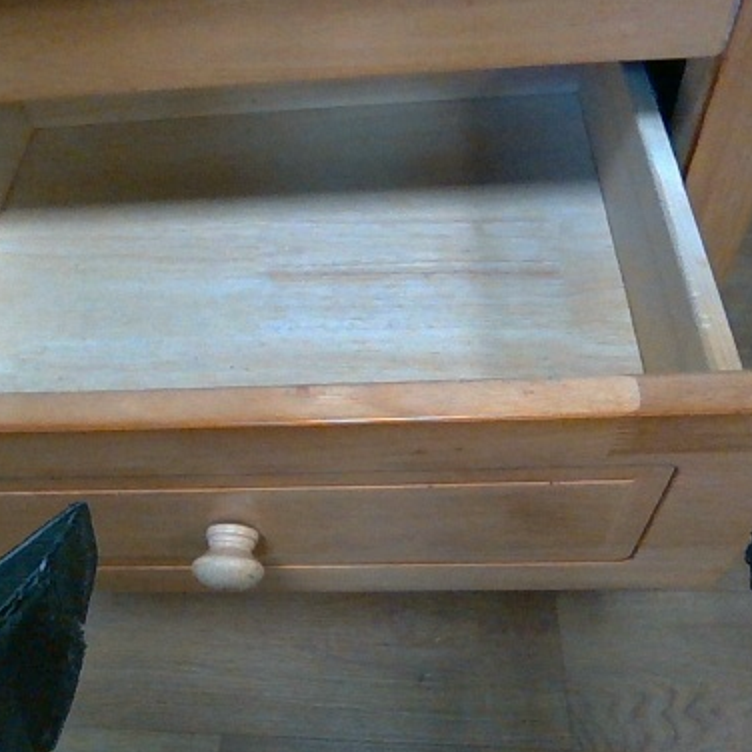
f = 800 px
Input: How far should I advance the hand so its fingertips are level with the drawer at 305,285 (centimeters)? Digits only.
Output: 27.7
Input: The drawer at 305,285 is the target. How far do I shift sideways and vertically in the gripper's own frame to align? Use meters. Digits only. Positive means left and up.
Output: (0.027, -0.100)
